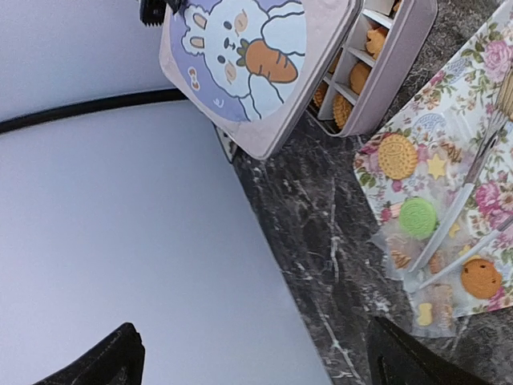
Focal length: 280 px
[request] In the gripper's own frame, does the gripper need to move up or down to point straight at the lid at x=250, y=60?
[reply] up
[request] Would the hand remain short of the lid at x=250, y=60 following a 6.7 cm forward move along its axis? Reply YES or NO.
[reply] YES
